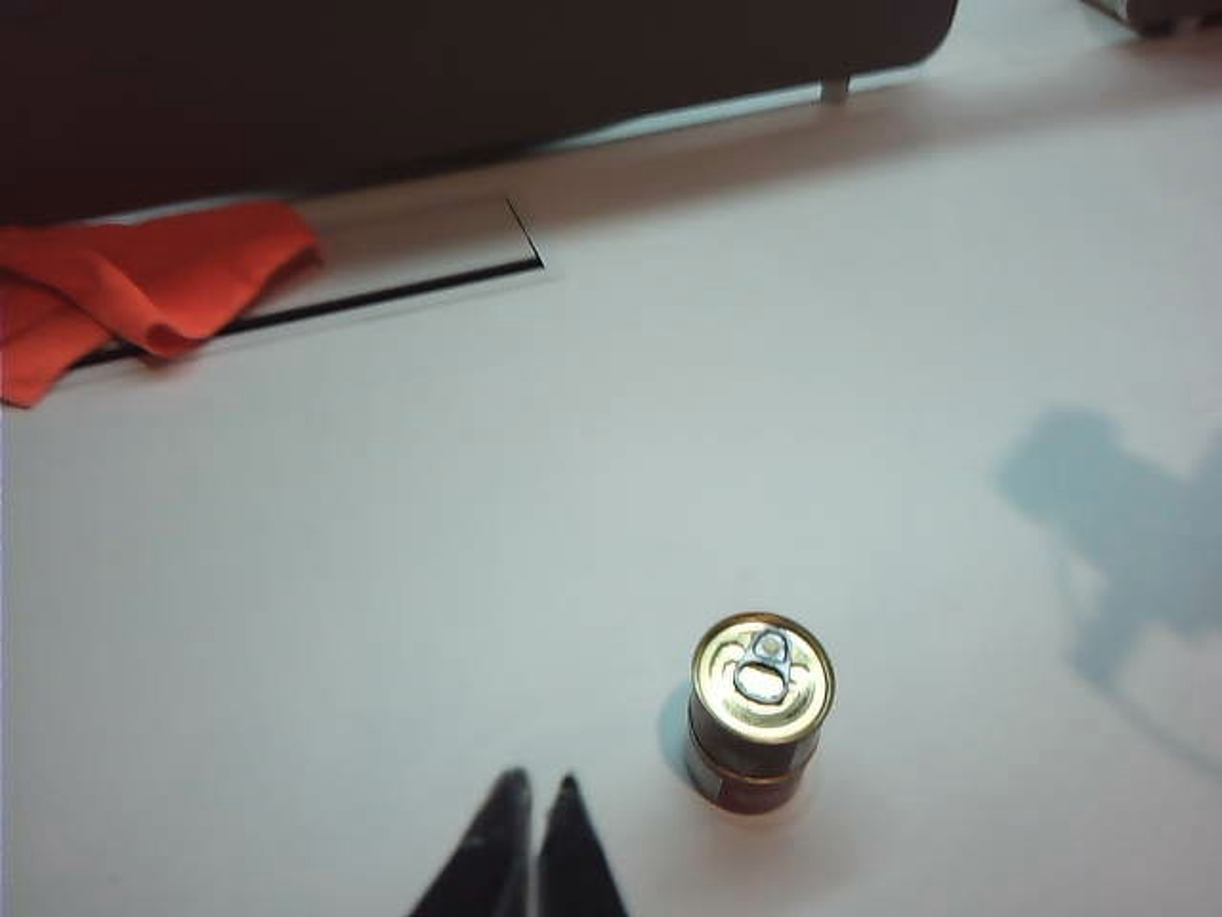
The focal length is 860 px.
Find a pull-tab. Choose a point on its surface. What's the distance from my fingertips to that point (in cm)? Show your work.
Where the fingertips would meet: at (542, 808), depth ≈ 9.5 cm
Pull-tab: at (760, 673), depth ≈ 34.0 cm
Ahead = object depth - fingertip depth = 34.0 - 9.5 = 24.5 cm
Right of the fingertips ≈ 6.2 cm
Down from the fingertips ≈ 4.5 cm
Straight-line distance = sqrt(ahead^2 + right^2 + down^2) = sqrt(24.5^2 + 6.2^2 + 4.5^2) = 25.7 cm
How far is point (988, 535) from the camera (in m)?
0.473
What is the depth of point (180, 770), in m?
0.383
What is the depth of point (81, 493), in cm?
48.3
